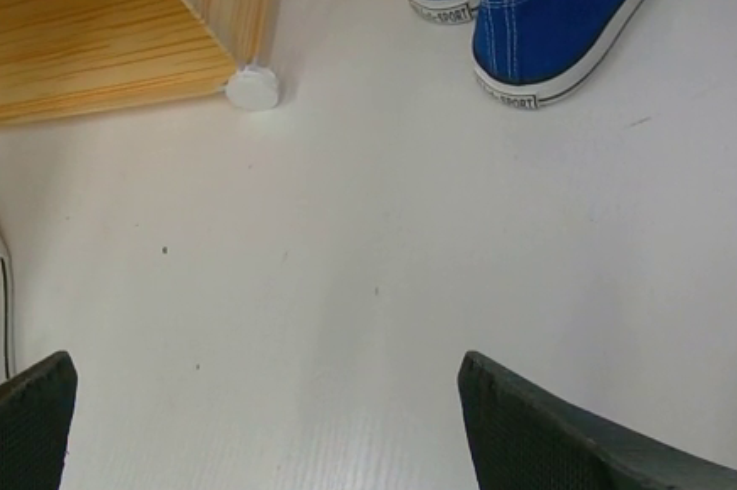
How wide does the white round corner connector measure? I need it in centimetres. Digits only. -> 3.6
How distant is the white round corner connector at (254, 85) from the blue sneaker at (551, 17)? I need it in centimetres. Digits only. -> 18.8
